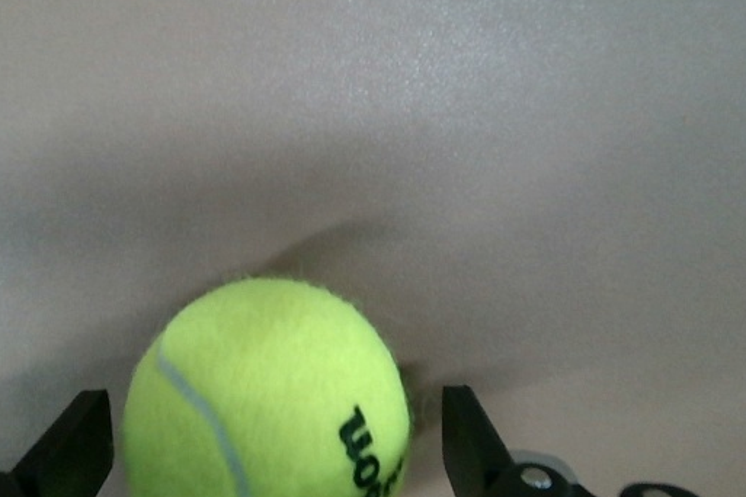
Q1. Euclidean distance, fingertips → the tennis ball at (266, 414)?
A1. 57 mm

